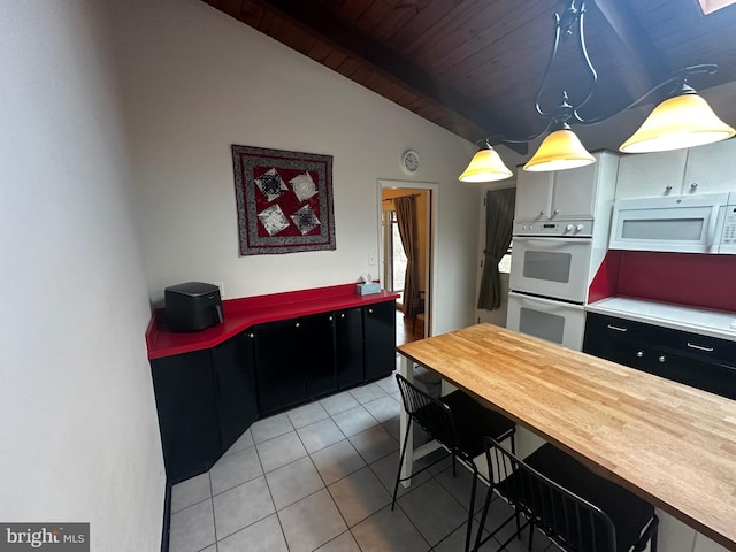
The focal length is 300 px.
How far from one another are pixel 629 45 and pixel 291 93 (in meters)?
2.35

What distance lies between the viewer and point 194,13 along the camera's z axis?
2137 millimetres

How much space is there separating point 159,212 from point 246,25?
159 centimetres

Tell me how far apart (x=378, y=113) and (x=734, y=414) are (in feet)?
10.1

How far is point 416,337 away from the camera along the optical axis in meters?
4.25

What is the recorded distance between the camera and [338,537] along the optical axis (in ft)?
5.00

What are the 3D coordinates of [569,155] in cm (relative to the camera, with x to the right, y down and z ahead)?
(79, -47, 117)

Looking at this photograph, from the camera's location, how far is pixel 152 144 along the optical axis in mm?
2076

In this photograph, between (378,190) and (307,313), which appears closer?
(307,313)

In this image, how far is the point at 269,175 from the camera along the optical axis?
249cm

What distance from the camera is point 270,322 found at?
233 centimetres

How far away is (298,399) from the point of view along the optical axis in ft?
8.44

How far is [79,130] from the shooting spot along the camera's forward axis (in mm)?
1013

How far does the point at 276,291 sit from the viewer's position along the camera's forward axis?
267 centimetres

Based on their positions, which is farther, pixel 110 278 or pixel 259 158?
pixel 259 158

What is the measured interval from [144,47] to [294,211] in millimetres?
1429

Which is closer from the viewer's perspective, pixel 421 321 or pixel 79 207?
pixel 79 207

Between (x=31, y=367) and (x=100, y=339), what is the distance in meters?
0.45

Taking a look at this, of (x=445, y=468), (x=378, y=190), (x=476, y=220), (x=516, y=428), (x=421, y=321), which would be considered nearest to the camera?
(x=516, y=428)

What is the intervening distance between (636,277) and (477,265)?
164 cm

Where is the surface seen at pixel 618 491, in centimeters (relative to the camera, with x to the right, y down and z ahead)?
(91, 78, 108)

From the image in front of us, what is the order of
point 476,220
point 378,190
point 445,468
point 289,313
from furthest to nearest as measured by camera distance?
point 476,220, point 378,190, point 289,313, point 445,468

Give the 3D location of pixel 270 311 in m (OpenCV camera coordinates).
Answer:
(-0.81, 0.29, 2.49)
